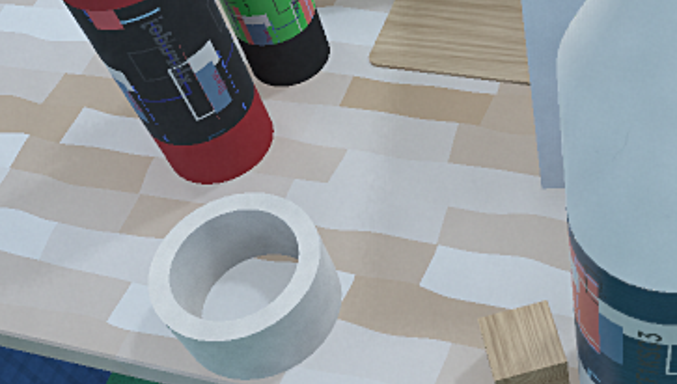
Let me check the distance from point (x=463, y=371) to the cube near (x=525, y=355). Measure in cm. Around 5.5 cm
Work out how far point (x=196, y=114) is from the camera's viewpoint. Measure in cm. Around 58.0 cm
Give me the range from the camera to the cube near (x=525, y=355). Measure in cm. Around 44.8 cm
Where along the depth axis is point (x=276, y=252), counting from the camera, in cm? Around 57.7 cm
